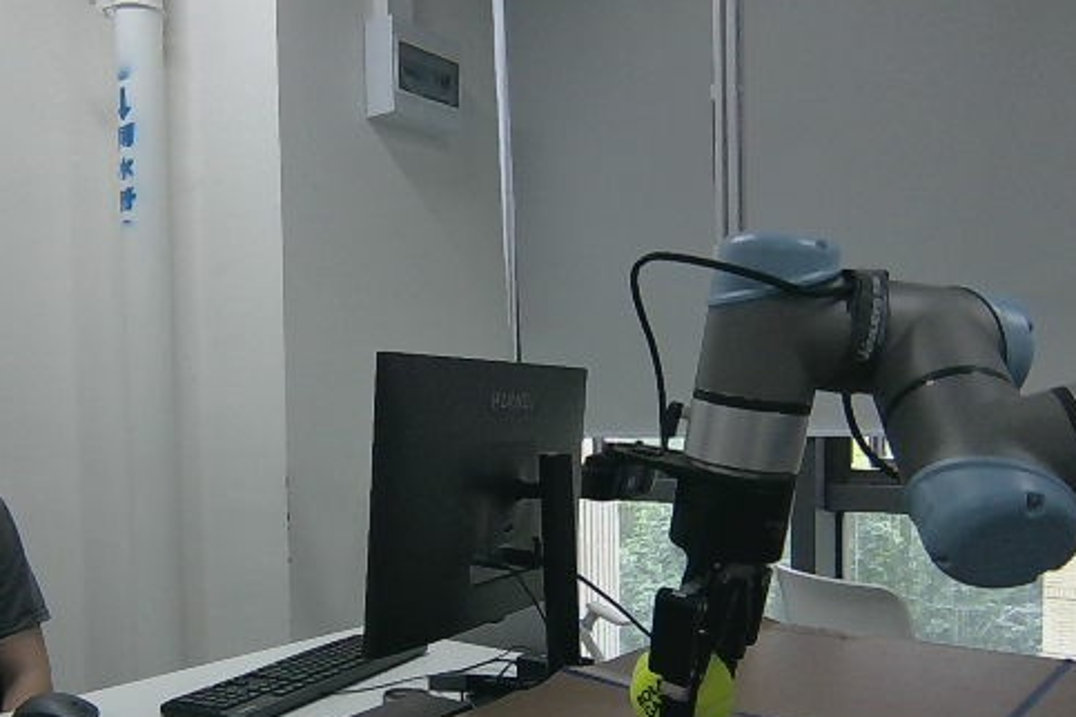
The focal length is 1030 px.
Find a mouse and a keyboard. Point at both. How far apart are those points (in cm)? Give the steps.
Mouse: at (50, 713), depth ~ 125.8 cm
Keyboard: at (252, 698), depth ~ 133.3 cm
Offset across the image ~ 23.4 cm
Depth offset = 133.3 - 125.8 = 7.5 cm
Distance = sqrt(offset across the image**2 + depth offset**2) = sqrt(23.4**2 + 7.5**2) = 24.6 cm
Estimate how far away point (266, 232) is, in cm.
241.7
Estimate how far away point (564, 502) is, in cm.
120.3
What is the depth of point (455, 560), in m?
1.163
